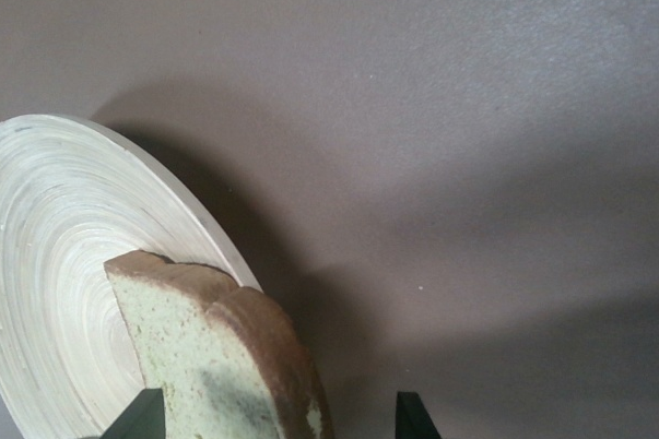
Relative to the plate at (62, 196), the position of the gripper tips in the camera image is lower.
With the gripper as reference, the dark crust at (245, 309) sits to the left.
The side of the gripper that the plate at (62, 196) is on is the left.
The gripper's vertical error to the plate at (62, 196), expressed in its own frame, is 8.2 centimeters up.
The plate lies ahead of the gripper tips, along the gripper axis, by 9.0 centimeters.
